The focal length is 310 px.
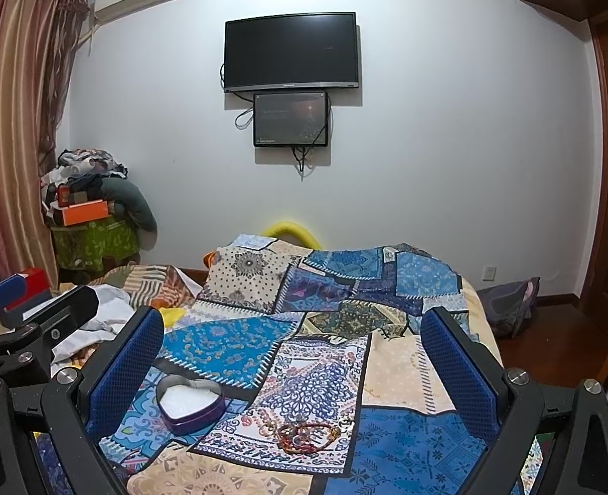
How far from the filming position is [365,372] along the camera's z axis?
450 mm

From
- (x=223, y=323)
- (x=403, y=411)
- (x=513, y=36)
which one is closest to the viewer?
(x=403, y=411)

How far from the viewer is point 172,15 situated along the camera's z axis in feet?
4.78

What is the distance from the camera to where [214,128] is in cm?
165.5

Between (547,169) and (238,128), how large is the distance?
1919 mm

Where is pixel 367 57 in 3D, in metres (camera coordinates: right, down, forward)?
(0.358, -1.017, 1.430)

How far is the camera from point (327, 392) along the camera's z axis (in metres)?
0.40

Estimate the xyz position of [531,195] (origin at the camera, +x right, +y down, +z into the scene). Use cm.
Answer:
(140.9, -28.7, 151.5)

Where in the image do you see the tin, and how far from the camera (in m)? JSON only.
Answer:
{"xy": [189, 404], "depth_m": 0.384}

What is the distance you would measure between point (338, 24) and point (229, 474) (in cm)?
179.5

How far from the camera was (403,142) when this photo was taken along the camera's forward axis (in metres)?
1.55

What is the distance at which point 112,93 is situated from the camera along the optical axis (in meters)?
1.66

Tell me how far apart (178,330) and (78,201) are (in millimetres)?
1388

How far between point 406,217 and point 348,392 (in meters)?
1.41

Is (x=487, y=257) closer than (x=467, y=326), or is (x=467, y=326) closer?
(x=467, y=326)

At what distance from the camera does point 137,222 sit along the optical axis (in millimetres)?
1763

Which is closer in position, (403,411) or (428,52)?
(403,411)

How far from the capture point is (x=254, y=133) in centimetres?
156.7
